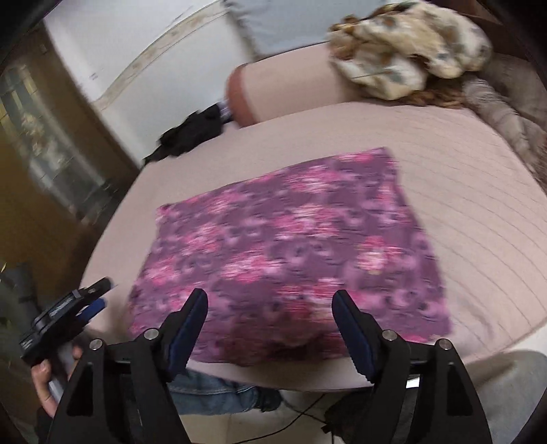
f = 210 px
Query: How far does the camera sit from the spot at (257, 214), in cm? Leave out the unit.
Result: 27.0
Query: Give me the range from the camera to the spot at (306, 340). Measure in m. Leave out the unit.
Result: 0.178
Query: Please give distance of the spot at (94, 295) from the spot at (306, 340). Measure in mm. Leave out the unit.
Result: 342
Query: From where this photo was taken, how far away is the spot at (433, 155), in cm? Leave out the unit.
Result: 24.7
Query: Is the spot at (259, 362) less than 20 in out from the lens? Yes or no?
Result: Yes.
